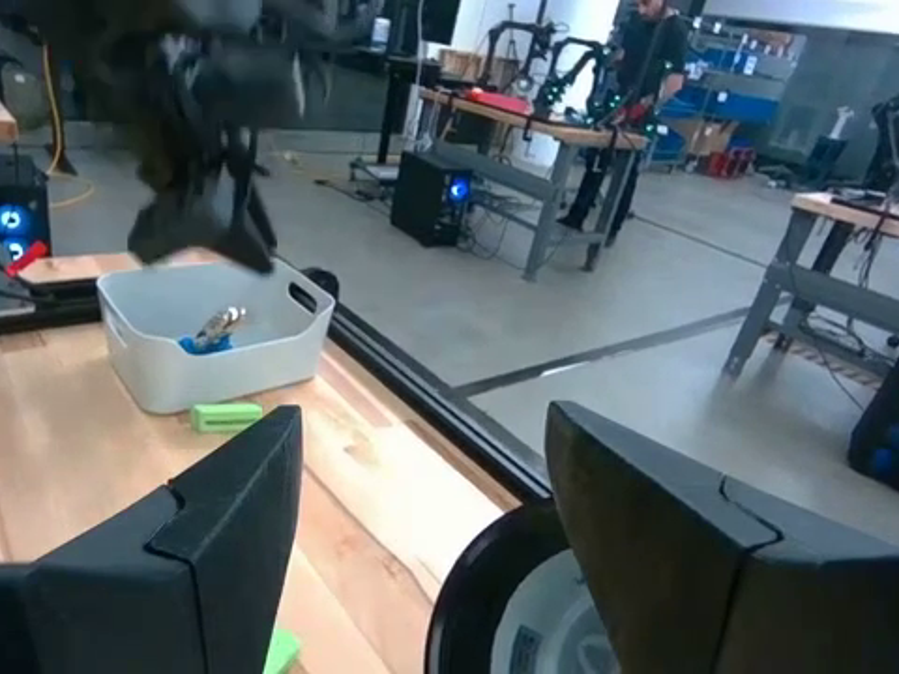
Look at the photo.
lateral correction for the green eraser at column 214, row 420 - left
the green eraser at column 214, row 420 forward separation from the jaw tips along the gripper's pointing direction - 357mm
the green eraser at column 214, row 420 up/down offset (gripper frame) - down: 194mm
